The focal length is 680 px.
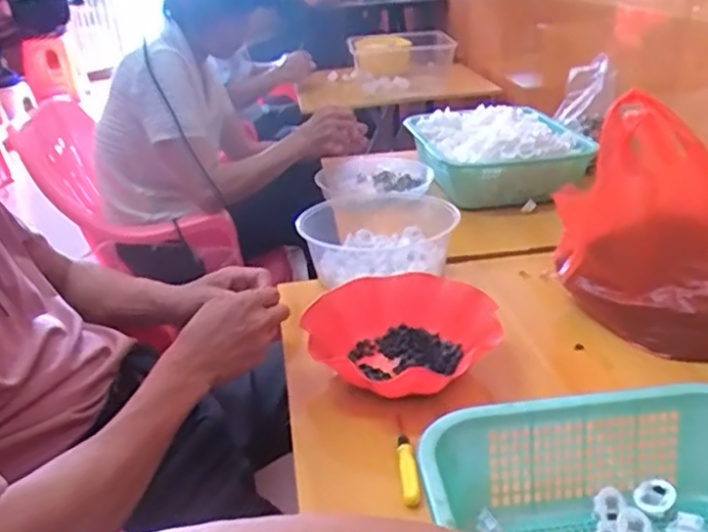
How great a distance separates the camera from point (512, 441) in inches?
22.77

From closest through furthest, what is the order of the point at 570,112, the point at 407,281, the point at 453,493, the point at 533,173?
the point at 453,493 < the point at 407,281 < the point at 533,173 < the point at 570,112

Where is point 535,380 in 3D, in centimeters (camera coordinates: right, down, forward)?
(22.2, 14.0, 83.1)

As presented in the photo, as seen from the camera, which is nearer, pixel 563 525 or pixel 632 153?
pixel 563 525

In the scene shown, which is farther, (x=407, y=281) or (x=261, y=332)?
(x=407, y=281)

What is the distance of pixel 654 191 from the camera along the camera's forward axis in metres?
0.799

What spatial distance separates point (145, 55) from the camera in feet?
4.498

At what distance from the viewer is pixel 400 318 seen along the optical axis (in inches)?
35.00

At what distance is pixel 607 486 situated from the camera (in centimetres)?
59.4

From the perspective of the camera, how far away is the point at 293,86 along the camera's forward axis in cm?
250.7

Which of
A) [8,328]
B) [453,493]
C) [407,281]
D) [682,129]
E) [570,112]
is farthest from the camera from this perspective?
[570,112]

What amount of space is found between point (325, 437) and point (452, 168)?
0.616m

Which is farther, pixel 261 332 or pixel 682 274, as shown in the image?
pixel 682 274

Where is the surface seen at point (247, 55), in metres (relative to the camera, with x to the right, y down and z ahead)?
(-0.425, -0.844, 2.725)

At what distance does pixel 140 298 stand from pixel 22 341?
8.04 inches

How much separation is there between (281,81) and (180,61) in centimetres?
95.2

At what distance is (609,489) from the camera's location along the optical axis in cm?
59.1

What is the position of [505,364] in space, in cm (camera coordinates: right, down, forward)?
(18.7, 12.2, 84.3)

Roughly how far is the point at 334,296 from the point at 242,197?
0.597 m

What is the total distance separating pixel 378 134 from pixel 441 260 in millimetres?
1801

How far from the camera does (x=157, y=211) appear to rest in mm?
1421

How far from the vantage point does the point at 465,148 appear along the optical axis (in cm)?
138.6

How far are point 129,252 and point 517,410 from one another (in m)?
1.049
